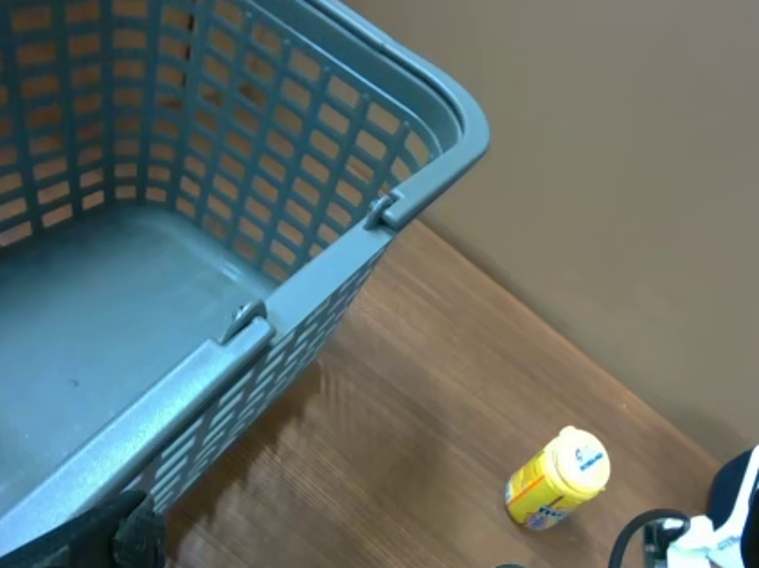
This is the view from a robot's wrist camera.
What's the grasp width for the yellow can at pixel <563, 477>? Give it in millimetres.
About 52 millimetres

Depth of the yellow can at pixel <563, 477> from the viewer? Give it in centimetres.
About 47.2 centimetres

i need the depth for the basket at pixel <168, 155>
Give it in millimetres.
About 504 millimetres

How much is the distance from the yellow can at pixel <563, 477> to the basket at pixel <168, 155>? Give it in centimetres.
About 43.4 centimetres

